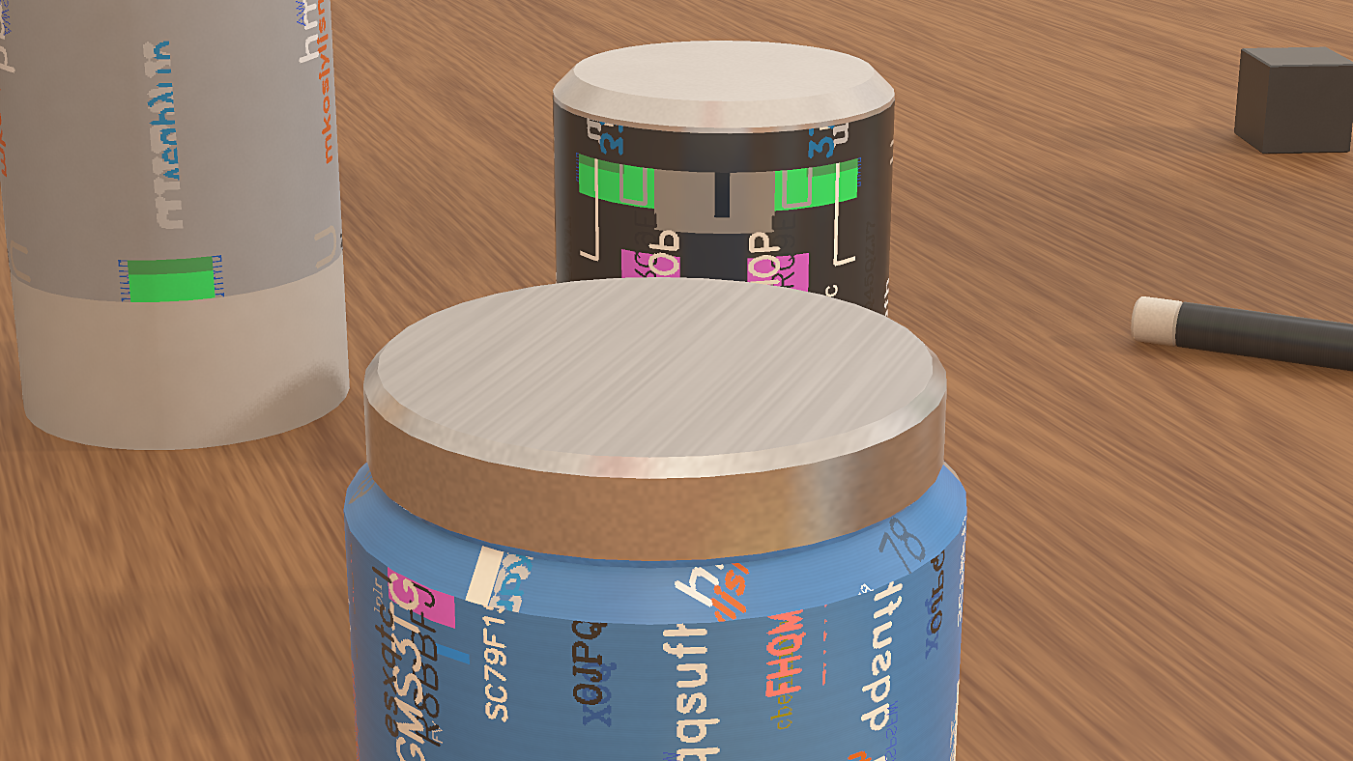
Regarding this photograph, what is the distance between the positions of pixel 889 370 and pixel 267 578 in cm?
23.5

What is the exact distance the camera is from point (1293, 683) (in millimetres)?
455

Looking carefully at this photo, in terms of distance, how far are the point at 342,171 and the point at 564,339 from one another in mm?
553

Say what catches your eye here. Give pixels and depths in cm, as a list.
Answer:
- jar [655,531]: 27.6 cm

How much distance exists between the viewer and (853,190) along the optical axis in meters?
0.42

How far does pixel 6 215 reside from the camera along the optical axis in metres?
0.58

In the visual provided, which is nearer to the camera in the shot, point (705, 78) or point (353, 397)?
point (705, 78)

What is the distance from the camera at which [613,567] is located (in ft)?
0.92

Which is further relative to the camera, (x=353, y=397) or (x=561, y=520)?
(x=353, y=397)

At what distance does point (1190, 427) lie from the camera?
59.4cm

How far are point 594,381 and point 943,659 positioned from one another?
0.200ft

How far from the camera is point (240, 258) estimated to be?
1.864 feet

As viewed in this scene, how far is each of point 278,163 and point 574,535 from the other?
0.31 m

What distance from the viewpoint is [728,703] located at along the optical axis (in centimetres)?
28.2

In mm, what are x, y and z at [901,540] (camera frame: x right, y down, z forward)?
(29, 21, 294)

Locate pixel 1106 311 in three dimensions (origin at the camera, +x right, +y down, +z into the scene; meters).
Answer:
(0.132, -0.021, 0.690)

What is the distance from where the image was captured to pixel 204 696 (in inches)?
17.68

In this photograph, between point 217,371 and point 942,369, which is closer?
point 942,369
